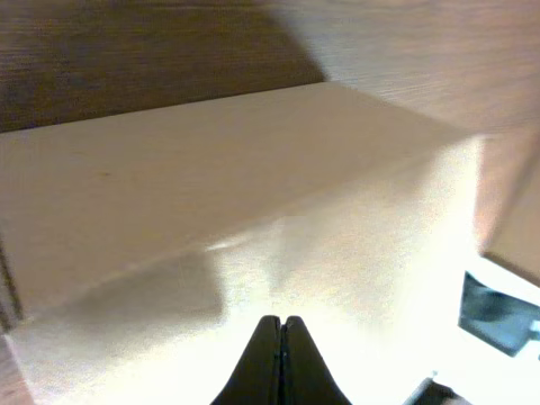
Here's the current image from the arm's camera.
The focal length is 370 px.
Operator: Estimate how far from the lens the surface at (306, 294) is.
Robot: The depth is 4.9 in.
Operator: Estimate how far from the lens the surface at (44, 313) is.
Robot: The depth is 3.0 in.
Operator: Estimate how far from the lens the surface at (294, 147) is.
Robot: The depth is 5.8 in.
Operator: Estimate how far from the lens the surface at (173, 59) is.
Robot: The depth is 6.5 in.
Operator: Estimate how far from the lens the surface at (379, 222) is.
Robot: The depth is 5.4 in.
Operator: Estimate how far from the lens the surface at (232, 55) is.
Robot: The depth is 7.1 in.
